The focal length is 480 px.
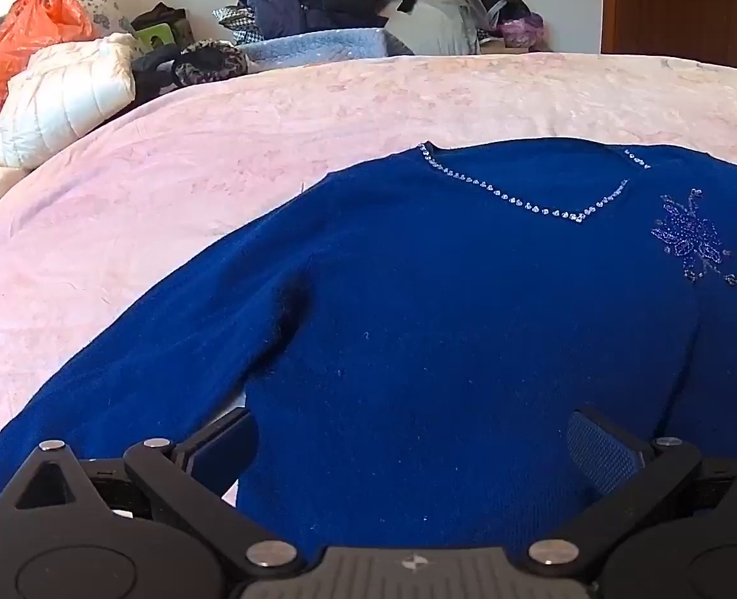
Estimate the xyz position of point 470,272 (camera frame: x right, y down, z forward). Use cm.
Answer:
(6.2, -1.6, 28.6)

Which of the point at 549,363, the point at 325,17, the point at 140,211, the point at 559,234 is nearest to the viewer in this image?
the point at 549,363

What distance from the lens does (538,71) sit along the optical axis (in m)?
0.607

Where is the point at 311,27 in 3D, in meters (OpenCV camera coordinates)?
(-0.229, -0.997, 1.563)

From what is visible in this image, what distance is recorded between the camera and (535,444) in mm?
198

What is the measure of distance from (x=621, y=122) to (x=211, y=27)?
267.4cm

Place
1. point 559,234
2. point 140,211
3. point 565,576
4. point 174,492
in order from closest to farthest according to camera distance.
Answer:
1. point 565,576
2. point 174,492
3. point 559,234
4. point 140,211

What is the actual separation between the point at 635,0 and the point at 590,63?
1860 millimetres

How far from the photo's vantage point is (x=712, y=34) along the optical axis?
172.9cm

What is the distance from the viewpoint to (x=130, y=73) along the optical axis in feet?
2.414

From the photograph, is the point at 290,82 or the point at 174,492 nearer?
the point at 174,492

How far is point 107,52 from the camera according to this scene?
0.725 m

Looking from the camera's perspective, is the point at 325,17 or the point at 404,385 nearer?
the point at 404,385

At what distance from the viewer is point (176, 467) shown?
0.279ft

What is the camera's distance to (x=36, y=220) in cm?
48.0

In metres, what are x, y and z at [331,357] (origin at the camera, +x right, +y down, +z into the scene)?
(-0.020, 0.032, 0.260)

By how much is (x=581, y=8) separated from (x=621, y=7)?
0.207 meters

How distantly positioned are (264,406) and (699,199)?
35.3 centimetres

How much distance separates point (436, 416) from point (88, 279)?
31.3cm

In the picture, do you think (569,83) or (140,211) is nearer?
(140,211)

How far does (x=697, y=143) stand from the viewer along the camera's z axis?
0.404 meters

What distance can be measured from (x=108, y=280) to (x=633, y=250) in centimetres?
39.9

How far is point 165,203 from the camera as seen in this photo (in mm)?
436
